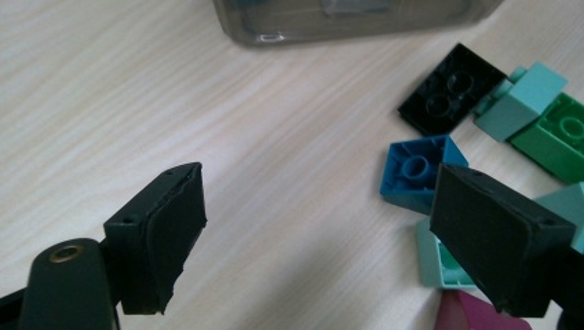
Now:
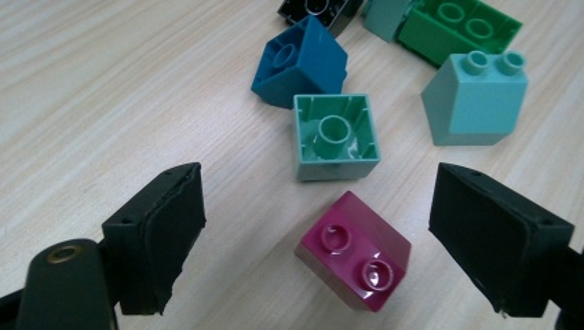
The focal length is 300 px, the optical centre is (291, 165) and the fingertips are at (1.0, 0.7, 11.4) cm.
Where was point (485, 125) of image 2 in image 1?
out of view
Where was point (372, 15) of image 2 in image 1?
[487, 117]
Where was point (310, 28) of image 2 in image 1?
[447, 150]
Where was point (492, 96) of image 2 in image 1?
out of view
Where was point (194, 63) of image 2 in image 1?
[321, 156]
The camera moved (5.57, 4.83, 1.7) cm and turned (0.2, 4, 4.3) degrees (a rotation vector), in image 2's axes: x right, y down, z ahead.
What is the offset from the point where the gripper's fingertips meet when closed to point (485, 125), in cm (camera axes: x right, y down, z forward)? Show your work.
In image 1: out of view, so can't triangulate
Depth by eye ≈ 13.5 cm
Right of the camera = (x - centre x) · depth / focal length = (485 - 291) · 13.5 / 300 = 8.7 cm
Down from the camera = (y - centre y) · depth / focal length = (125 - 165) · 13.5 / 300 = -1.8 cm
From the fingertips = (right, down, depth) - fingertips = (8.7, -1.8, 13.5) - (1.0, 0.7, 11.4) = (7.7, -2.5, 2.1) cm
Between the fingers? no
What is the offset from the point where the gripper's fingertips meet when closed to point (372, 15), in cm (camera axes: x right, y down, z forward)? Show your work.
In image 1: (487, 117)
Lens distortion: small
With the camera's turn undone = (487, 117) rotated by (-0.2, -4, -4.3) degrees = (454, 107)
Parallax in y = 107 - 15 = 92 px
Pixels from centre = 107 - 165 = -58 px
Depth = (focal length · move down - pixels from centre · move ahead) / parallax = (300 · 4.83 - (-58) · 1.7) / 92 = (1449 - (-98.6)) / 92 = 1547.6 / 92 = 16.8 cm
Right of the camera = (x - centre x) · depth / focal length = (372 - 291) · 16.8 / 300 = 4.5 cm
Down from the camera = (y - centre y) · depth / focal length = (15 - 165) · 16.8 / 300 = -8.4 cm
From the fingertips = (right, down, depth) - fingertips = (4.5, -8.4, 16.8) - (1.0, 0.7, 11.4) = (3.5, -9.1, 5.4) cm
Between the fingers? no
